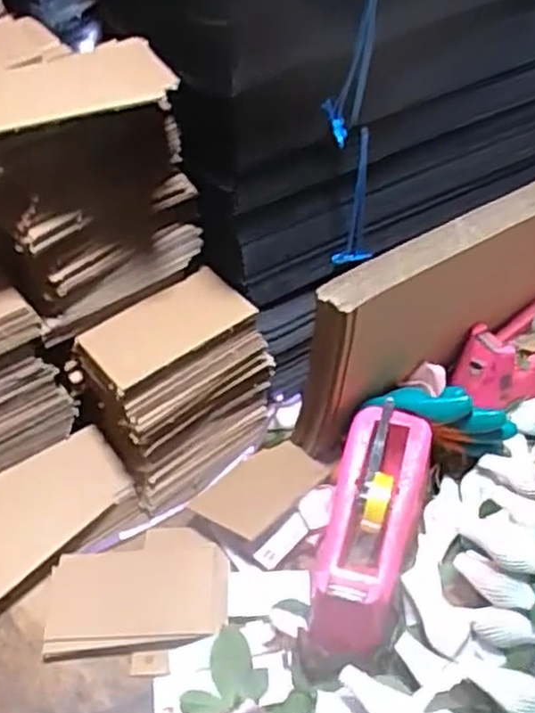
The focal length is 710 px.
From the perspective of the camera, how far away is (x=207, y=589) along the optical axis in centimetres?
62.1

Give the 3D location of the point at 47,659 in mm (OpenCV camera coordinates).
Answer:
(-184, 255, 574)

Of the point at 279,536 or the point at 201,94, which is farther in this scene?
the point at 279,536

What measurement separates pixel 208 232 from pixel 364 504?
27.4 cm

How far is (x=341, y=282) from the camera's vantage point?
0.553m

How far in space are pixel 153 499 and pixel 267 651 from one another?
0.186 metres

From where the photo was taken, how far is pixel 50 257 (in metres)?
0.577

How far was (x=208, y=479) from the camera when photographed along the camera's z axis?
2.251 feet

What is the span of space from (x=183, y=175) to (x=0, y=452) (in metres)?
0.302

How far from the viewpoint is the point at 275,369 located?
2.271 feet

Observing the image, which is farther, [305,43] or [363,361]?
[363,361]

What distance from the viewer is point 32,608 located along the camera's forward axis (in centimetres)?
61.8

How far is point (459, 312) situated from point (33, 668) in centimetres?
47.9

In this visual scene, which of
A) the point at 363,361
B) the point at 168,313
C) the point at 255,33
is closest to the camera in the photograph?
the point at 255,33

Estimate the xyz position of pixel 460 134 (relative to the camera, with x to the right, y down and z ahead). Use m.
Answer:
(0.169, -0.191, 0.648)

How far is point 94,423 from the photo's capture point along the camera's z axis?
700 millimetres

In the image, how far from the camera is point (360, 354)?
0.580 metres

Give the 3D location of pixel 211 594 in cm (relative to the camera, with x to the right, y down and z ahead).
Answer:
(-5.0, 21.5, 61.8)

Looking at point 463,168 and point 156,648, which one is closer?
point 156,648

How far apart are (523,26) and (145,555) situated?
54.5cm

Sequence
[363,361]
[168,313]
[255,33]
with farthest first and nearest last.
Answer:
1. [168,313]
2. [363,361]
3. [255,33]

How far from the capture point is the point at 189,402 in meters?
0.636

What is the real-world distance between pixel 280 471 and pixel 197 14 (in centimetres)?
38.7
